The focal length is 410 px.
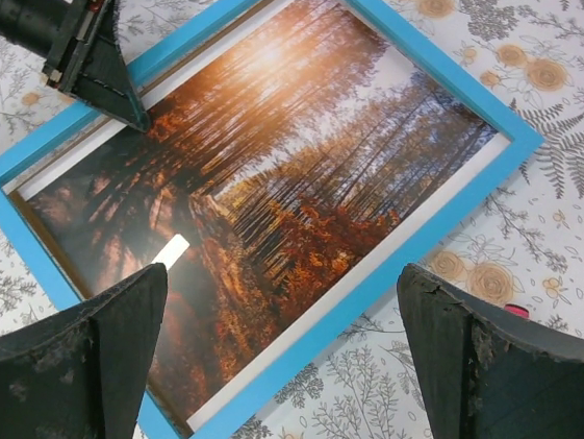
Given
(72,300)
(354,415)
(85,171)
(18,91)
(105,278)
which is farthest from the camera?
(18,91)

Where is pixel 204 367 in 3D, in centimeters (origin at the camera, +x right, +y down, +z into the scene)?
(-7.7, 13.1, 35.7)

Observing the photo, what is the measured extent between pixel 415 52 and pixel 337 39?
0.296 feet

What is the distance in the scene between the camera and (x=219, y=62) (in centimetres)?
46.3

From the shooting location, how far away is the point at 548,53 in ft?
1.44

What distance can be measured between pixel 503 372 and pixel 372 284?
28.2 centimetres

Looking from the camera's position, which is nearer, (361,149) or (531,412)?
(531,412)

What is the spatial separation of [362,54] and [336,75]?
0.131 feet

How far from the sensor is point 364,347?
0.35 meters

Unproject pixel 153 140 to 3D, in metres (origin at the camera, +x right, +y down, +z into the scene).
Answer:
(-0.147, -0.084, 0.432)

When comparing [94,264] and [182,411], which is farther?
[94,264]

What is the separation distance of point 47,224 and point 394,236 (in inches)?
13.52

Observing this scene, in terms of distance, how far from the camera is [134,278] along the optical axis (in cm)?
12.4

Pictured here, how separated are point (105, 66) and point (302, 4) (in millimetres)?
246

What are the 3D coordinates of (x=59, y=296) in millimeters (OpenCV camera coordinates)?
(-213, 71, 368)

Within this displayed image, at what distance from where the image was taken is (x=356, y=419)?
0.33 m

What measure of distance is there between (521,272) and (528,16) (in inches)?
11.68

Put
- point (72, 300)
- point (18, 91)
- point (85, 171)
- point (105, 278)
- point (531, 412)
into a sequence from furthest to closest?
1. point (18, 91)
2. point (85, 171)
3. point (105, 278)
4. point (72, 300)
5. point (531, 412)

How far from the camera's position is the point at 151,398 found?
1.118ft

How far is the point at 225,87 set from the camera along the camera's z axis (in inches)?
17.78

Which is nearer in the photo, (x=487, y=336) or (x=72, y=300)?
(x=487, y=336)

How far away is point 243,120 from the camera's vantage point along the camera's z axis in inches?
17.21

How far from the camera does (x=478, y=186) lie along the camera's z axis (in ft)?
1.27
